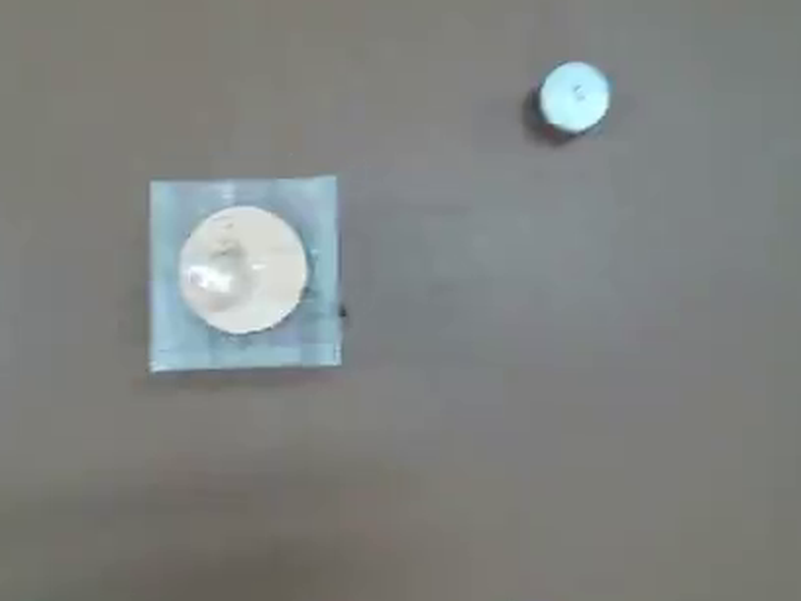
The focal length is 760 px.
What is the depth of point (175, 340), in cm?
50.6
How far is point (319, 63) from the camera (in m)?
0.632
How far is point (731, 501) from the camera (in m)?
0.617
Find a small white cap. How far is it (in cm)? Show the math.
Pixel: (576, 87)
Edges: (549, 123), (600, 71)
Apparent size = √((600 - 549)² + (123 - 71)²) = 73 px
Actual size ≈ 5.6 cm
Depth = focal length × actual size / apparent size = 760 × 5.6 / 73 = 58.3 cm
